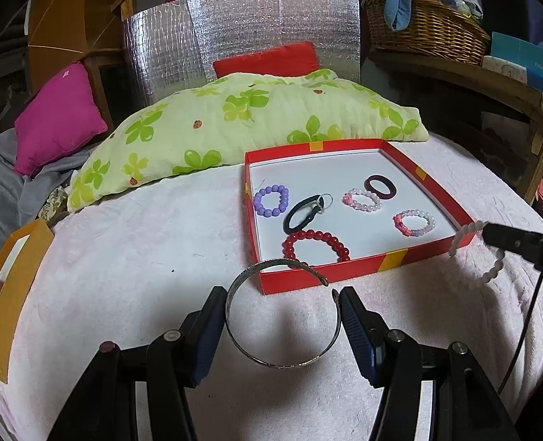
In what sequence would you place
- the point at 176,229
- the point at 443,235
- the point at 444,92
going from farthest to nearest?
the point at 444,92, the point at 176,229, the point at 443,235

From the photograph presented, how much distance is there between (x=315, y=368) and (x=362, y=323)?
102mm

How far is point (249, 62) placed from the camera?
755 millimetres

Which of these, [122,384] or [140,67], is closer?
[122,384]

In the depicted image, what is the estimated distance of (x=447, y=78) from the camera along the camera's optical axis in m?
0.43

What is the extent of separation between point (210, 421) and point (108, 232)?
330 millimetres

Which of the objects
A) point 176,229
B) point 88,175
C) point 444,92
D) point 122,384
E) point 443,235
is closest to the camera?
point 122,384

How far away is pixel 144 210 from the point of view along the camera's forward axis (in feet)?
1.16

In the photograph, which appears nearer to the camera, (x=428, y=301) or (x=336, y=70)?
(x=428, y=301)

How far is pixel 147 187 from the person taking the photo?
0.42m

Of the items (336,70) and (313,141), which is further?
(336,70)

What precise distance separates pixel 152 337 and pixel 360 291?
0.673ft

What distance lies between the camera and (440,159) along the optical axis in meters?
0.40

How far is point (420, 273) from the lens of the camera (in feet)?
0.65

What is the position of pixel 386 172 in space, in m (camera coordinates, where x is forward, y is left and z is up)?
(0.346, -0.191, 0.083)

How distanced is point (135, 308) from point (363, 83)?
44.83 inches

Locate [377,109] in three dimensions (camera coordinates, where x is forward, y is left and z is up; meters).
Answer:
(0.431, -0.231, 0.250)

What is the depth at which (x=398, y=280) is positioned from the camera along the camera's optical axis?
19.5cm

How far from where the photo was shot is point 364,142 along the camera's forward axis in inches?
15.71

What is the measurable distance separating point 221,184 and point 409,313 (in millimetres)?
328

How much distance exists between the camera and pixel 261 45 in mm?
757

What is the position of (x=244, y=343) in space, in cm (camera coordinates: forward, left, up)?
(17.4, 2.4, -10.3)

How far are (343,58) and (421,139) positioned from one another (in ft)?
1.96
